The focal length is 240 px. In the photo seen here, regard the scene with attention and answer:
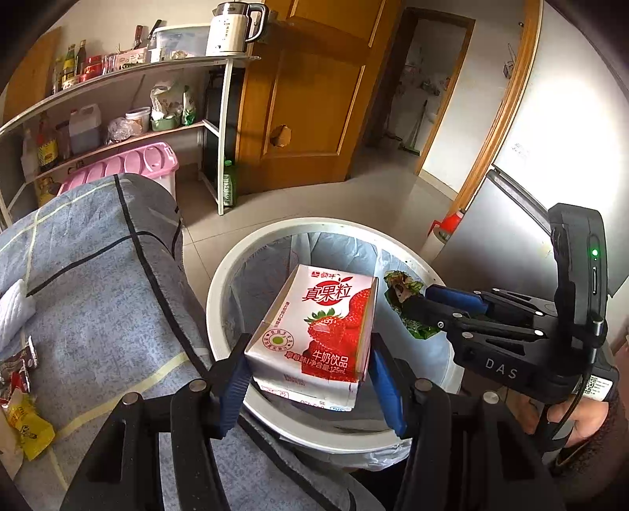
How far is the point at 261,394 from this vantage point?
0.458 ft

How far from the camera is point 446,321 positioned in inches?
5.62

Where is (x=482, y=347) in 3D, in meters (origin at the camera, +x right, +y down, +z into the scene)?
(0.090, 0.038, 0.100)

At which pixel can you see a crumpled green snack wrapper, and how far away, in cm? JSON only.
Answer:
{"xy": [401, 283], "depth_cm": 19.4}

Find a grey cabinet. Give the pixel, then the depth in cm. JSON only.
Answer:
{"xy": [511, 236], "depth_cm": 44.6}

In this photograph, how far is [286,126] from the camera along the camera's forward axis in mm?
1049

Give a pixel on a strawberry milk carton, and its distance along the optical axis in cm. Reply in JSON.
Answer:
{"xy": [322, 326], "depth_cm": 11.0}

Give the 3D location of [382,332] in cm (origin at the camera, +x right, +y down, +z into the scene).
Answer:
(9.5, 7.7, 30.9)

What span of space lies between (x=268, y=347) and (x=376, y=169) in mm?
2196

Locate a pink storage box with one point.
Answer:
(130, 169)

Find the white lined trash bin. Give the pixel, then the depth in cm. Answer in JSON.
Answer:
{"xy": [220, 283], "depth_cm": 19.0}

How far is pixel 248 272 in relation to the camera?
0.24 m

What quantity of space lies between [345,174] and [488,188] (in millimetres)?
1198

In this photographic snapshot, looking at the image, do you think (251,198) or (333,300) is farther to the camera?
(251,198)

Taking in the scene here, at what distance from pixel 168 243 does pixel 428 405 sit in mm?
348

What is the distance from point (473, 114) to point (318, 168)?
166.4 cm

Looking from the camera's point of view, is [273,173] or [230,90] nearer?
[230,90]

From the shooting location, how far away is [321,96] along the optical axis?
1.00 metres

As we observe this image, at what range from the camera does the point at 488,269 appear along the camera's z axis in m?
0.53

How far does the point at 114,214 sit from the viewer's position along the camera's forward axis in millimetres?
214

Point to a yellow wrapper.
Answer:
(24, 425)

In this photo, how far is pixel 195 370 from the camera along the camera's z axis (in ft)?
0.45

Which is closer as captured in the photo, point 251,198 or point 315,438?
point 315,438
